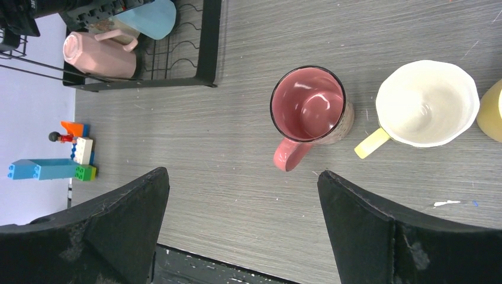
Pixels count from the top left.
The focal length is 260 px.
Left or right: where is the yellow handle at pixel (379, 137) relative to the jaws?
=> Right.
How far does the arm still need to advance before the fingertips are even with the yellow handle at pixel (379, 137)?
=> 96 mm.
